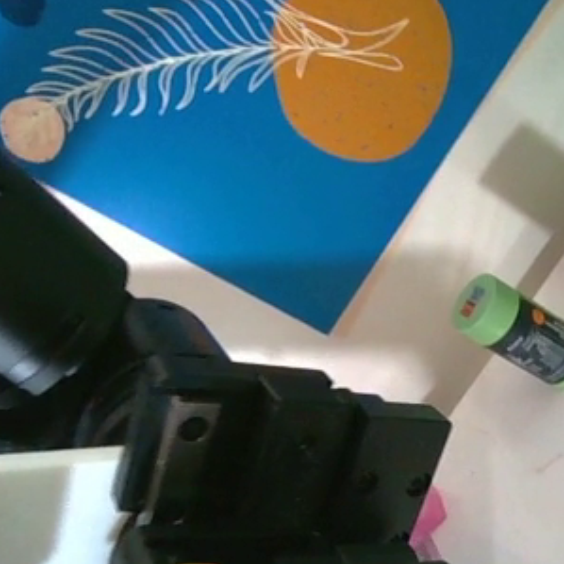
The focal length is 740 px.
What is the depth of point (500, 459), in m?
0.622
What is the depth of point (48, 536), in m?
0.147
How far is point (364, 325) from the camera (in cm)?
72.5
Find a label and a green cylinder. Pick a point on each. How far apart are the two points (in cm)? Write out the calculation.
Label: pixel (540, 344), depth ~ 55.9 cm
Green cylinder: pixel (497, 317), depth ~ 54.4 cm
Gap in the image plane ~ 4.0 cm
Depth gap = 55.9 - 54.4 = 1.5 cm
Distance = sqrt(gap in the image plane**2 + depth gap**2) = sqrt(4.0**2 + 1.5**2) = 4.3 cm
